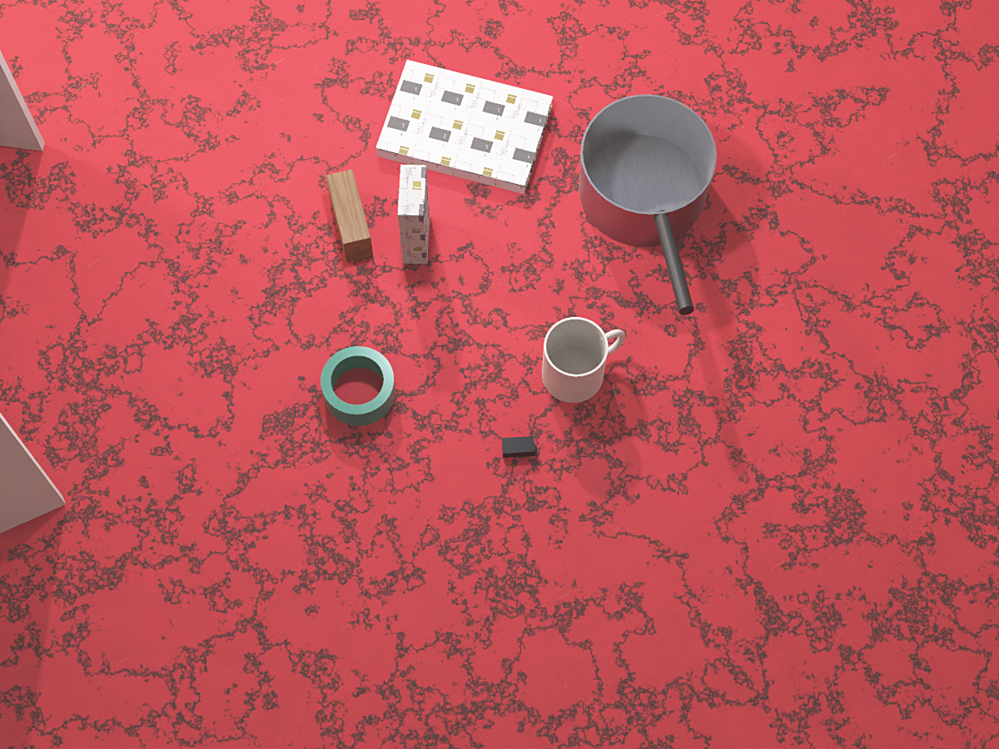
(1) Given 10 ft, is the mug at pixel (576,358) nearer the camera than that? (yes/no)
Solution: Yes
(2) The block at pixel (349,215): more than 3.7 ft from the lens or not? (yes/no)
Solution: Yes
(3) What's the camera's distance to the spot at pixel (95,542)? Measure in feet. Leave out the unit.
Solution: 8.1
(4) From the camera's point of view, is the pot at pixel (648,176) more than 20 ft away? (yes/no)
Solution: No
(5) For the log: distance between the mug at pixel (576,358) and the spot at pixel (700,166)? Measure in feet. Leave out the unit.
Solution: 1.2
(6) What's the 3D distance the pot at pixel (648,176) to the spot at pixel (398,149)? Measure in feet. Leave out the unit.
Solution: 1.3
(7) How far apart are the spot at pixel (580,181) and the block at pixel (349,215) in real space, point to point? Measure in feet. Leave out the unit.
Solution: 1.1
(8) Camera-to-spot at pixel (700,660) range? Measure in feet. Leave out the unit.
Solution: 7.9
